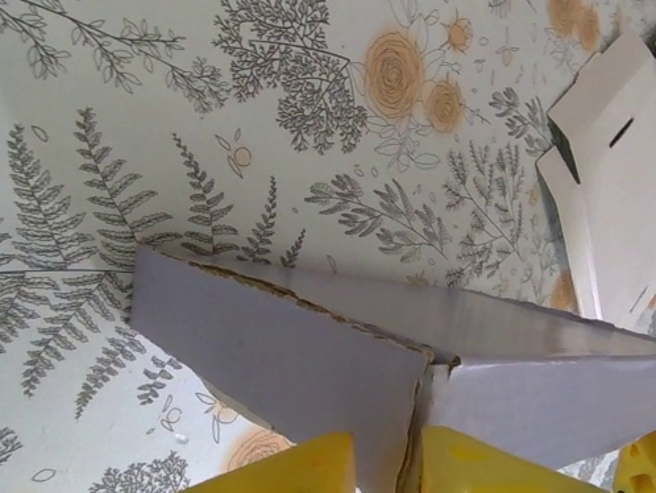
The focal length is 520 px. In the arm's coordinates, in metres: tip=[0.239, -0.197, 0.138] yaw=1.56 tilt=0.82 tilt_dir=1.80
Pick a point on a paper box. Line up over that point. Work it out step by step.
Paper box: pixel (316, 352)
Where the gripper would land: (308, 409)
Offset right in the picture ≈ 0.004 m
Offset up in the picture ≈ 0.011 m
Picture right, in the arm's axes = (cos(yaw), sin(yaw)) = (cos(1.56), sin(1.56)) = (0.011, 1.000)
Picture up, in the arm's axes = (-sin(yaw), cos(yaw)) = (-1.000, 0.011)
Move = offset right × picture right + offset up × picture up = 0.004 × (0.011, 1.000) + 0.011 × (-1.000, 0.011) = (-0.011, 0.004) m
Goal = tip + move = (0.239, -0.197) + (-0.011, 0.004) = (0.228, -0.193) m
Distance to move = √((-0.011)² + 0.004²) = 0.012 m
Lined up before the move (within 0.02 m)? 0.012 < 0.02, so yes
